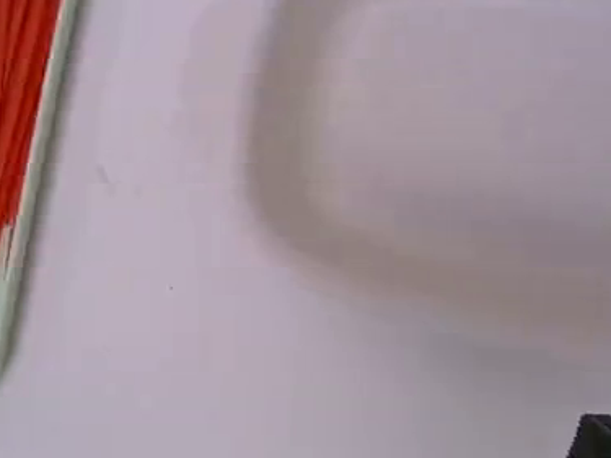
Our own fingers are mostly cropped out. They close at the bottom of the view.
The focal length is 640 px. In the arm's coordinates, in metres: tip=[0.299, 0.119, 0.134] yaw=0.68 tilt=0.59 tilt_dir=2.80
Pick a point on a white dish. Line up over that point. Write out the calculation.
White dish: at (509, 136)
Spot straight below the gripper: (414, 324)
Error right in the image ≈ 0.038 m
Error up in the image ≈ 0.072 m
Image right, in the arm's axes = (cos(yaw), sin(yaw)) = (cos(0.68), sin(0.68)) = (0.778, 0.629)
Image up, in the arm's axes = (-sin(yaw), cos(yaw)) = (-0.629, 0.778)
Move = error right × image right + error up × image up = 0.038 × (0.778, 0.629) + 0.072 × (-0.629, 0.778) = (-0.016, 0.080) m
Goal = tip + move = (0.299, 0.119) + (-0.016, 0.080) = (0.283, 0.199) m
Distance to move = √((-0.016)² + 0.080²) = 0.082 m
Already lined up (within 0.02 m)? 0.082 ≥ 0.02, so no
